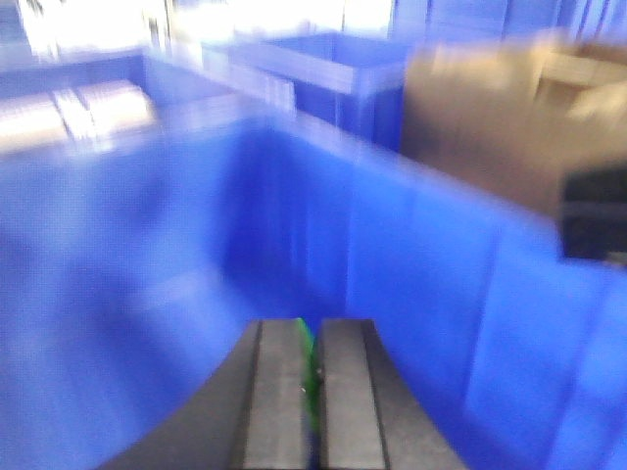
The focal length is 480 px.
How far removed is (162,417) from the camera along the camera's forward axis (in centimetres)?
33.8

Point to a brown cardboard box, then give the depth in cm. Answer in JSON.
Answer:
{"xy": [490, 117], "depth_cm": 47.9}

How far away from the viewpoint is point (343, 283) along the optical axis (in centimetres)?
43.4

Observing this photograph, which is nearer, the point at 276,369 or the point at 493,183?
the point at 276,369

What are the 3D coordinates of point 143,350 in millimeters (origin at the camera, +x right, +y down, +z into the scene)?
(-136, 119, 419)

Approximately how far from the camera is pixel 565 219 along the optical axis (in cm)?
17.5

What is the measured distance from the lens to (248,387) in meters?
0.085

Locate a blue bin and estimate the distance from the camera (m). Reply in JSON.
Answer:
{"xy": [148, 246], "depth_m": 0.441}

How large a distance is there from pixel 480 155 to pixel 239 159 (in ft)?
0.812

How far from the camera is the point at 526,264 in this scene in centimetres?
27.1

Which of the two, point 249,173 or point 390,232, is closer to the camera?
point 390,232

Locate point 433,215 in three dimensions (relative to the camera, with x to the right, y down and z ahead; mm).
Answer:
(87, 2, 317)

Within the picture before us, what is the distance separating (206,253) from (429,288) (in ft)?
0.779

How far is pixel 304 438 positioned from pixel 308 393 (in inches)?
0.46

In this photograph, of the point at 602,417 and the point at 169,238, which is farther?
the point at 169,238

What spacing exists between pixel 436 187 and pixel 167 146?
23.1cm

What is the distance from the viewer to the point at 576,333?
0.259m

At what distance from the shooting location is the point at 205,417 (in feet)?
0.249

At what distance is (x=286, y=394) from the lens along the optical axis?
0.083 metres
